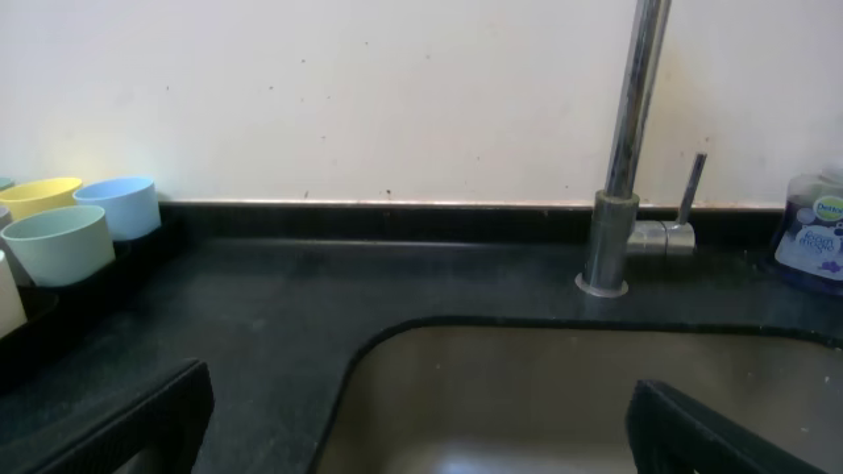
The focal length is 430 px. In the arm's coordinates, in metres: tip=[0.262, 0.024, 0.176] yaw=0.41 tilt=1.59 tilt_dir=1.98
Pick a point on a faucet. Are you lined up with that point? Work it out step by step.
Faucet: at (622, 236)
Where the gripper would land if lowered straight down: below the picture
Gap right in the picture: about 0.163 m
Gap up in the picture: about 0.262 m
Picture right, in the arm's axes = (cos(yaw), sin(yaw)) = (cos(0.41), sin(0.41)) = (0.917, 0.399)
Picture up, in the arm's axes = (-sin(yaw), cos(yaw)) = (-0.399, 0.917)
Move = gap right * picture right + gap up * picture up = 0.163 * (0.917, 0.399) + 0.262 * (-0.399, 0.917) = (0.045, 0.305) m
Goal = tip + move = (0.262, 0.024) + (0.045, 0.305) = (0.307, 0.329) m
Distance to move = sqrt(0.045^2 + 0.305^2) = 0.308 m
Lined up (within 0.02 m)? 0.308 >= 0.02, so no
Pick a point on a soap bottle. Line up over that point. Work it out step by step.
Soap bottle: at (806, 256)
Where the gripper would land if lowered straight down: below the picture
Gap right in the picture: about 0.330 m
Gap up in the picture: about 0.265 m
Picture right, in the arm's axes = (cos(yaw), sin(yaw)) = (cos(0.41), sin(0.41)) = (0.917, 0.399)
Picture up, in the arm's axes = (-sin(yaw), cos(yaw)) = (-0.399, 0.917)
Move = gap right * picture right + gap up * picture up = 0.330 * (0.917, 0.399) + 0.265 * (-0.399, 0.917) = (0.197, 0.375) m
Goal = tip + move = (0.262, 0.024) + (0.197, 0.375) = (0.459, 0.399) m
Distance to move = sqrt(0.197^2 + 0.375^2) = 0.424 m
Already lined up (within 0.02 m)? 0.424 >= 0.02, so no
